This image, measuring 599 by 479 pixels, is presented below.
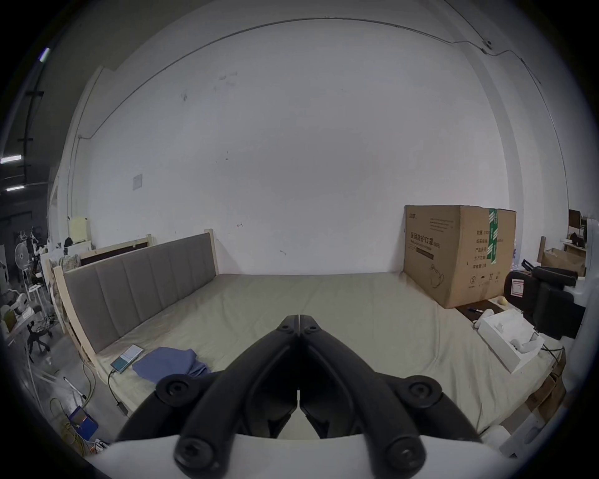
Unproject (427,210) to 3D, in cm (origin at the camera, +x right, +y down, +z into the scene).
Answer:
(73.7, -17.1, 84.5)

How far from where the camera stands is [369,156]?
113.9 cm

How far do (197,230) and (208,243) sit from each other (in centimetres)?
23.3

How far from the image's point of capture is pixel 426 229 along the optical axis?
87.9 cm

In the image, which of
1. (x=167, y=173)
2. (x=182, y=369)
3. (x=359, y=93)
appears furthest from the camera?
(x=167, y=173)

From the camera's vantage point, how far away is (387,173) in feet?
3.745

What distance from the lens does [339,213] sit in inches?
48.77

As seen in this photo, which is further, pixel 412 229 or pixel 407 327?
pixel 412 229

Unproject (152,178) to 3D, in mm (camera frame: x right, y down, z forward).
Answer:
(-1575, -663, 1392)

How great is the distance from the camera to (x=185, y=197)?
136.8 cm

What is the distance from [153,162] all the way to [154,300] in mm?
1557

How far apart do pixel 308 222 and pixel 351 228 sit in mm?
317

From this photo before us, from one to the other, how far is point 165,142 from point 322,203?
175.0 cm

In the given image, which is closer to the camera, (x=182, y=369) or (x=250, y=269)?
(x=182, y=369)

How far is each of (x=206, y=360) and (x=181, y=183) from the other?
59.55 inches

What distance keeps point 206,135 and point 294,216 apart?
1.092 m

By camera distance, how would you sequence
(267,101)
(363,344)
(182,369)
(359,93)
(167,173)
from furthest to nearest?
(167,173)
(267,101)
(359,93)
(363,344)
(182,369)

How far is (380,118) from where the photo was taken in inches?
42.04

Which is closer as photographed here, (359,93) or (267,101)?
(359,93)

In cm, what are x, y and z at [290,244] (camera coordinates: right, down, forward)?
(-7.3, 3.3, 131.8)

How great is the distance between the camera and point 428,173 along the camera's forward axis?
1.082 m

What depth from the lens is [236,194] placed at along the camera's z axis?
130.7 cm

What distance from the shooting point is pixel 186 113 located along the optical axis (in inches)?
48.98
